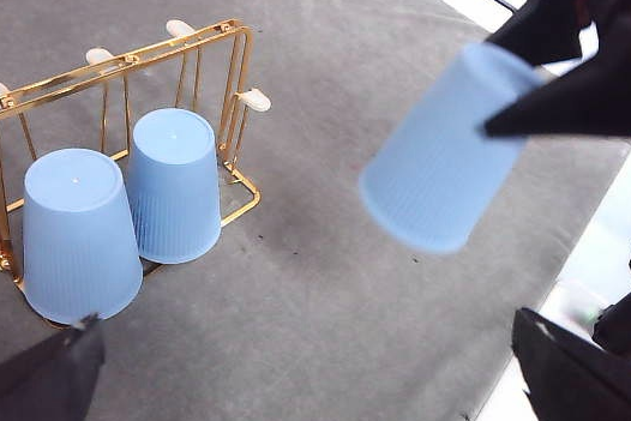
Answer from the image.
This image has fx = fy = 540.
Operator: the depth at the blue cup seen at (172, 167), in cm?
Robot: 37.7 centimetres
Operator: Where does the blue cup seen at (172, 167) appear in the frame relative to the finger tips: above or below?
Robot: Above
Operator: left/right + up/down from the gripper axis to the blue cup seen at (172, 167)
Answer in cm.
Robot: Left: 9.7 centimetres, down: 4.2 centimetres
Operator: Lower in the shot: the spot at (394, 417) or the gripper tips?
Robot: The spot at (394, 417)
